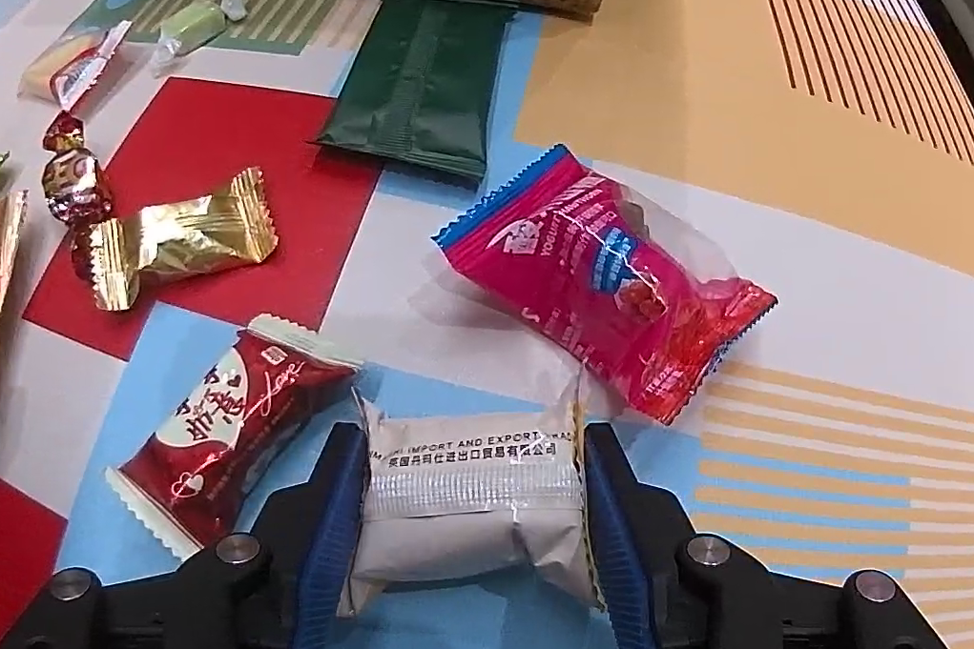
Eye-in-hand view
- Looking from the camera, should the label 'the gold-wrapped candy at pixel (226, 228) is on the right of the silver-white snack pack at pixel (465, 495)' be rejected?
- Yes.
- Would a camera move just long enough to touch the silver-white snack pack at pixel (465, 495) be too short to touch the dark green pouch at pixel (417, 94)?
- Yes.
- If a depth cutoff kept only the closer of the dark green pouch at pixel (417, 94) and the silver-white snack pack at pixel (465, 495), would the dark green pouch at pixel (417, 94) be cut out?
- Yes.
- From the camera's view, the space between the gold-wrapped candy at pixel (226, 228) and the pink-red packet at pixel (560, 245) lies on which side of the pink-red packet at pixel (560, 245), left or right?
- Left.
